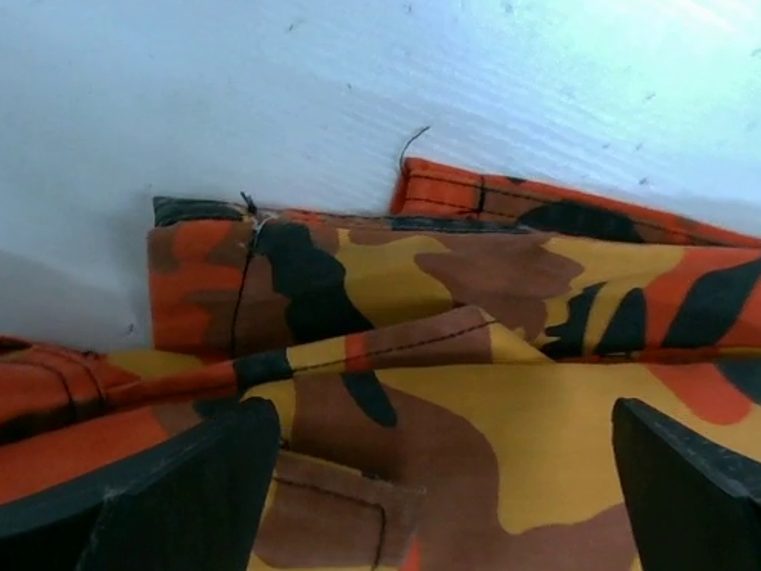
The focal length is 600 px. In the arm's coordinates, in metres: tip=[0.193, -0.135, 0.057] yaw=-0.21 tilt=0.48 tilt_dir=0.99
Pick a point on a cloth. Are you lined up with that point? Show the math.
Cloth: at (492, 429)
Where the gripper would land: (430, 368)
Gap right in the image ≈ 0.017 m
Gap up in the image ≈ -0.019 m
Image right, in the arm's axes = (cos(yaw), sin(yaw)) = (cos(-0.21), sin(-0.21)) = (0.978, -0.208)
Image up, in the arm's axes = (-sin(yaw), cos(yaw)) = (0.208, 0.978)
Move = gap right × image right + gap up × image up = 0.017 × (0.978, -0.208) + (-0.019) × (0.208, 0.978) = (0.013, -0.022) m
Target = tip + move = (0.193, -0.135) + (0.013, -0.022) = (0.206, -0.157) m
Distance to move = √(0.013² + (-0.022)²) = 0.026 m
Lined up (within 0.02 m)? 0.026 ≥ 0.02, so no
